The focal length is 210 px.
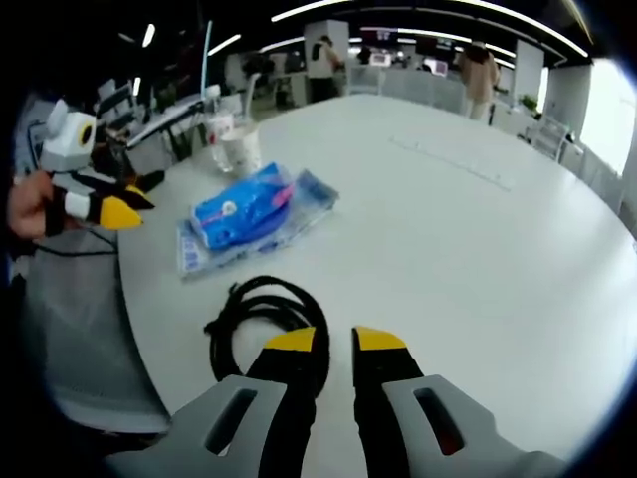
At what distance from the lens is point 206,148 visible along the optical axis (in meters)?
0.508

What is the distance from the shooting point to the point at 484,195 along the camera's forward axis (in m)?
0.283

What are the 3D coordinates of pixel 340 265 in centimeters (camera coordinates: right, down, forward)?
(1.2, 3.2, 21.2)

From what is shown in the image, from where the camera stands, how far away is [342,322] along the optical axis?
0.555ft

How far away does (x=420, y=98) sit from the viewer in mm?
823

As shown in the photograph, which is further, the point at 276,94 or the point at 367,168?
the point at 276,94

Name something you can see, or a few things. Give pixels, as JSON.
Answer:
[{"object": "coiled black cable", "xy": [261, 312]}]

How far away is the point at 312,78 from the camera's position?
2.805 metres

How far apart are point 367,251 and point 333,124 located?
444 millimetres

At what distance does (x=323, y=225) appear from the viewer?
25.2cm

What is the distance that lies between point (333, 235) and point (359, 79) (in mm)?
3006

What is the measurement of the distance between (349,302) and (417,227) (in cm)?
12.8

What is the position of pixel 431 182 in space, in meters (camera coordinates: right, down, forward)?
(0.168, -0.083, 0.309)

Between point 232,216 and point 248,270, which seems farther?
point 232,216

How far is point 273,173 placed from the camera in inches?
10.79

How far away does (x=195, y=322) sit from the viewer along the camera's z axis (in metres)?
0.168

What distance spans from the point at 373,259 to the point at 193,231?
0.745ft

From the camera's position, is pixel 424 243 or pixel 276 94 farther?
pixel 276 94
